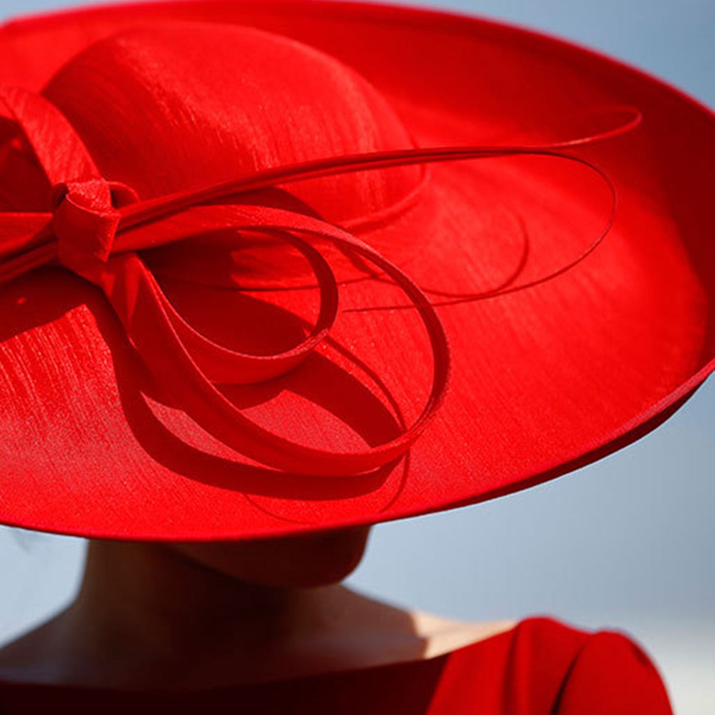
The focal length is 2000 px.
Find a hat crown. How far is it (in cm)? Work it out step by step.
Location: (229, 114)
Edge pixels: (50, 82), (413, 144)
Apparent size = sqrt((413 - 50)^2 + (144 - 82)^2) = 368 px
True size: about 17.2 cm
Depth = focal length * true size / apparent size = 2000 * 17.2 / 368 = 93.5 cm
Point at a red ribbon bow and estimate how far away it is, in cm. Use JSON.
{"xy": [100, 250], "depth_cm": 87.8}
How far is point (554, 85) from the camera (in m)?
1.121
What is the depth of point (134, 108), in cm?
92.5
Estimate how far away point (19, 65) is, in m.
1.176
